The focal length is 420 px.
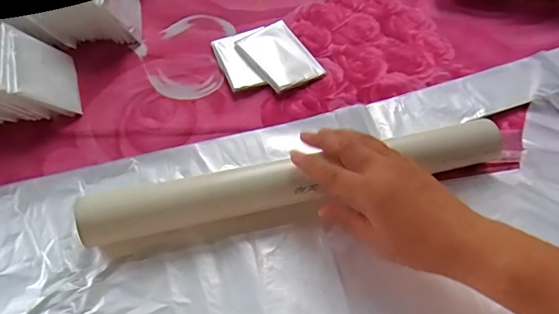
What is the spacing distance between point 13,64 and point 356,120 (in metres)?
0.318

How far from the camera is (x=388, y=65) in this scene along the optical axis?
18.09 inches

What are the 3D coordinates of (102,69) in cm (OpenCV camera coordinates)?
(-18.8, -9.3, 44.4)

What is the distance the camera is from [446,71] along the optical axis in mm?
458

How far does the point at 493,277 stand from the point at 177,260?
0.225m

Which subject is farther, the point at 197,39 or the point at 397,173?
the point at 197,39

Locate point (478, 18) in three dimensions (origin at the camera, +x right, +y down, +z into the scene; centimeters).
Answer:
(23.8, -16.5, 50.1)

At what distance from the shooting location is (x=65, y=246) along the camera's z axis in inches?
13.12

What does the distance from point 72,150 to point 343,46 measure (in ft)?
0.984

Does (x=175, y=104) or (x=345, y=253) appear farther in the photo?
(x=175, y=104)

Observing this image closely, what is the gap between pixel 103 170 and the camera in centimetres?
37.1

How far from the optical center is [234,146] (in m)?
0.389

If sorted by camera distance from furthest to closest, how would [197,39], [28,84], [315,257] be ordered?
1. [197,39]
2. [28,84]
3. [315,257]

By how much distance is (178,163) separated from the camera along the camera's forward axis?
14.80 inches

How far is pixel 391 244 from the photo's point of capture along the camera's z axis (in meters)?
0.289

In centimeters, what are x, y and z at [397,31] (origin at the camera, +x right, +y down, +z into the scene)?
(13.8, -14.8, 49.2)

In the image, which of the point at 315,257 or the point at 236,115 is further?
the point at 236,115

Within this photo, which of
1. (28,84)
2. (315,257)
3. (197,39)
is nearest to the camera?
(315,257)

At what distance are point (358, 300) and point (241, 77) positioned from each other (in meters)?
0.245

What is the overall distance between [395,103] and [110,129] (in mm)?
283

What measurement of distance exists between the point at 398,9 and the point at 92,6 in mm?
347

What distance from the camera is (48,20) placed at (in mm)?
421

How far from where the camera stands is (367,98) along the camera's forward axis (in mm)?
432
